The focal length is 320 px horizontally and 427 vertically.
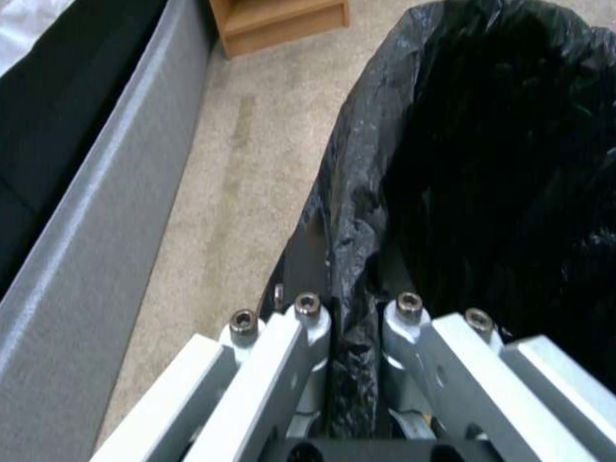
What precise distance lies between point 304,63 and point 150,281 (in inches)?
23.52

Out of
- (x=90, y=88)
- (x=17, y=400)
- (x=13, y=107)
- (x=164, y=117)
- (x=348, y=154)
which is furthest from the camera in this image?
(x=164, y=117)

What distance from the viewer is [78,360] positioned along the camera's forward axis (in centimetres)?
43.3

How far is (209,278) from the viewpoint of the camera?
1.876 feet

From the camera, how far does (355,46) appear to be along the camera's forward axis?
89.2 centimetres

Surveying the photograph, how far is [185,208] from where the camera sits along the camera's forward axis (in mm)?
684

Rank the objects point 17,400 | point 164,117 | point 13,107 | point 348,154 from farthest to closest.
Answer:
point 164,117
point 13,107
point 17,400
point 348,154

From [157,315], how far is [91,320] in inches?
4.18

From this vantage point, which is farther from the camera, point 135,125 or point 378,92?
point 135,125

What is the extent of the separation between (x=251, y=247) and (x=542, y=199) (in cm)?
47.5

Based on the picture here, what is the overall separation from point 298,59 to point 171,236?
0.532 meters

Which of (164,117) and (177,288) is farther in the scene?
(164,117)

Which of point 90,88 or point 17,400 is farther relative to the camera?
point 90,88

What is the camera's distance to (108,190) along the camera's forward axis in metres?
0.514

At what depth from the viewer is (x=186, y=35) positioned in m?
0.855

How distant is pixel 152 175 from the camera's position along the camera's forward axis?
2.062 feet

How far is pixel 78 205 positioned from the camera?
47.0 centimetres

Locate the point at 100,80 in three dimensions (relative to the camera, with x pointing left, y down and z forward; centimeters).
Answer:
(37.3, -20.2, 56.8)

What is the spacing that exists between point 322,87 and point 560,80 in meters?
0.707

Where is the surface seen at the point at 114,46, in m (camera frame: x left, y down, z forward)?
(0.374, -0.268, 0.611)

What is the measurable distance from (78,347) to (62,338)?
1.07 inches

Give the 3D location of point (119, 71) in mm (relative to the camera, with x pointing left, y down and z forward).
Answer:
(370, -235, 621)

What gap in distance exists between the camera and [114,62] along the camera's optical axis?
610mm
